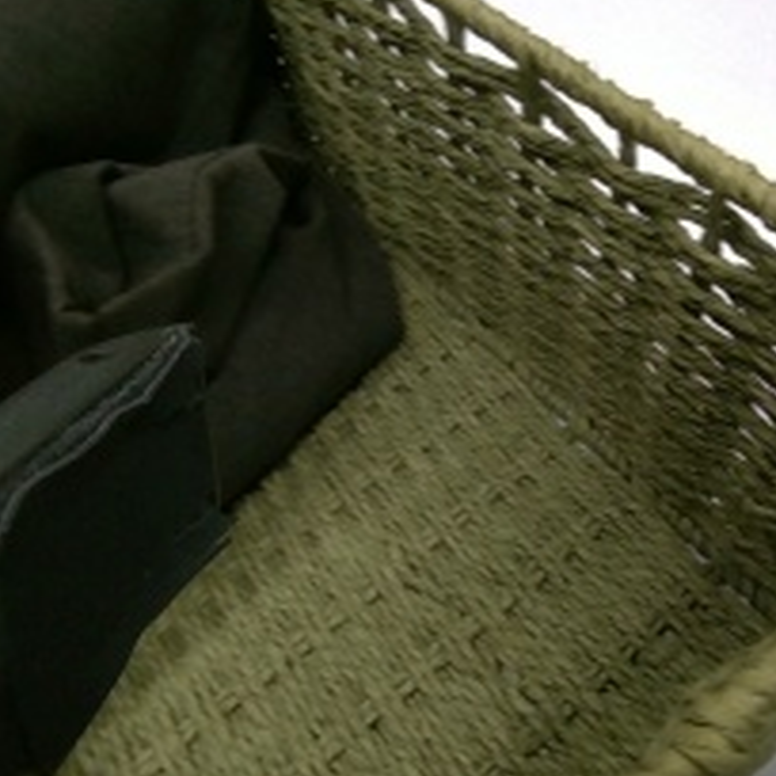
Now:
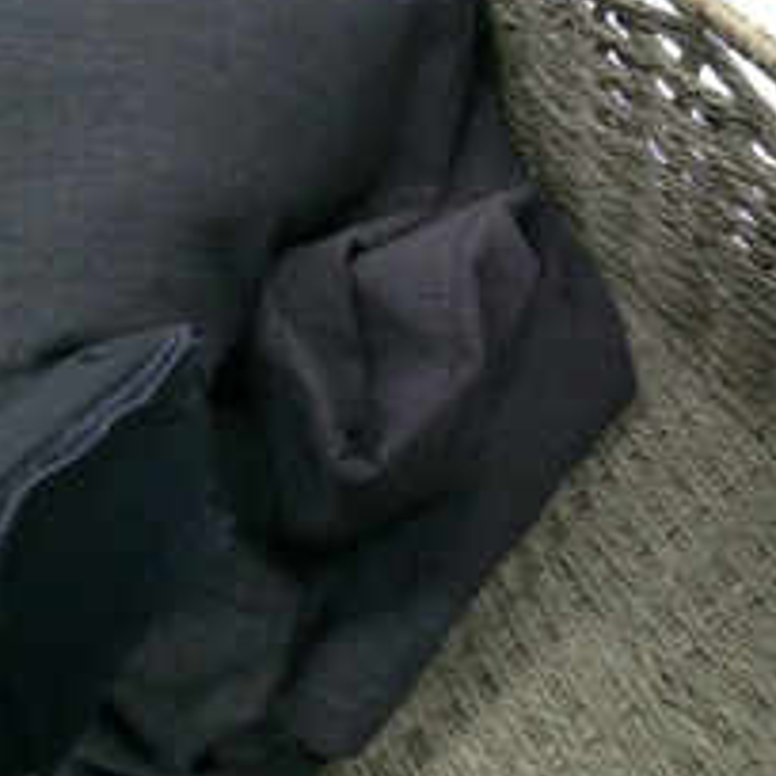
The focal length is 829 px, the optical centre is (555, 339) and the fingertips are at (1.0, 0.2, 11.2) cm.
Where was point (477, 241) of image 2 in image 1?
[220, 164]
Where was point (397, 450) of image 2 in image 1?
[118, 309]
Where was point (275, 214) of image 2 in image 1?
[24, 123]
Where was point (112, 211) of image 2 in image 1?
out of view
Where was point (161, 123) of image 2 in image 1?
out of view
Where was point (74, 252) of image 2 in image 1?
out of view
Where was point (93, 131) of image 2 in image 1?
out of view
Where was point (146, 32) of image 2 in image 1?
out of view
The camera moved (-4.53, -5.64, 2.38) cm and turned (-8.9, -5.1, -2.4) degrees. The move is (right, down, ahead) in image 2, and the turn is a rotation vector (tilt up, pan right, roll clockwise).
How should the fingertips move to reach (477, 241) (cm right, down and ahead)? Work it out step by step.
In image 1: (220, 164)
Lens distortion: small
Corrected for the turn = (220, 164) rotated by (8.9, 5.1, 2.4) degrees = (300, 19)
Shift in y = 19 - 241 = -222 px
Pixels from centre = 19 - 339 = -320 px
Depth = (focal length * move down - pixels from centre * move ahead) / shift = (829 * (-5.64) - (-320) * 2.38) / (-222) = (-4675.56 - (-761.6)) / (-222) = -3913.96 / (-222) = 17.6 cm
Right of the camera = (x - centre x) * depth / focal length = (477 - 555) * 17.6 / 829 = -1.7 cm
Down from the camera = (y - centre y) * depth / focal length = (241 - 339) * 17.6 / 829 = -2.1 cm
Offset = (right, down, depth) - fingertips = (-1.7, -2.1, 17.6) - (1.0, 0.2, 11.2) = (-2.7, -2.3, 6.4) cm
Between the fingers? no
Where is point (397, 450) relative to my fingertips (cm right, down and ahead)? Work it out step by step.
In image 1: (118, 309)
Lens distortion: small
Corrected for the turn = (118, 309) rotated by (8.9, 5.1, 2.4) degrees = (205, 166)
Shift in y = 166 - 450 = -284 px
Pixels from centre = 166 - 339 = -173 px
Depth = (focal length * move down - pixels from centre * move ahead) / shift = (829 * (-5.64) - (-173) * 2.38) / (-284) = (-4675.56 - (-411.74)) / (-284) = -4263.82 / (-284) = 15.0 cm
Right of the camera = (x - centre x) * depth / focal length = (397 - 555) * 15.0 / 829 = -2.9 cm
Down from the camera = (y - centre y) * depth / focal length = (450 - 339) * 15.0 / 829 = 2.0 cm
Offset = (right, down, depth) - fingertips = (-2.9, 2.0, 15.0) - (1.0, 0.2, 11.2) = (-3.9, 1.8, 3.8) cm
Between the fingers? no
